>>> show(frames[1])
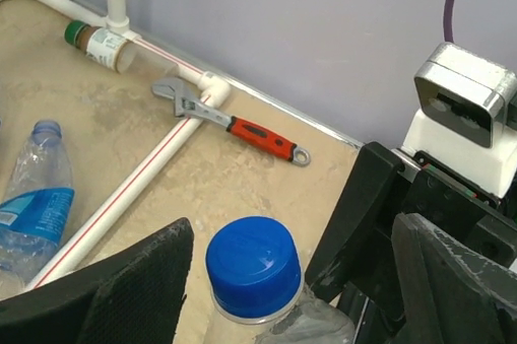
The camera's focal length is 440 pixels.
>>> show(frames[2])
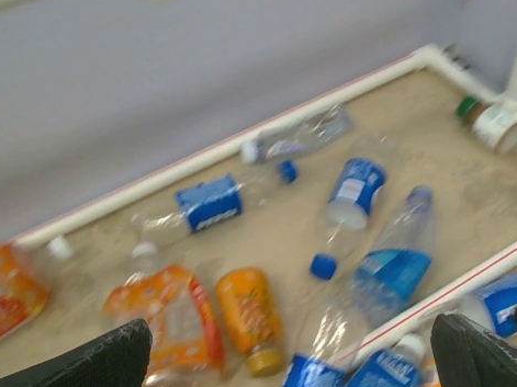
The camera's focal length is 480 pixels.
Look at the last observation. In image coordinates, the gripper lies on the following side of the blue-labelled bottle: left.
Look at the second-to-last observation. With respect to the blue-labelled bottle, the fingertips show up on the right side of the frame.
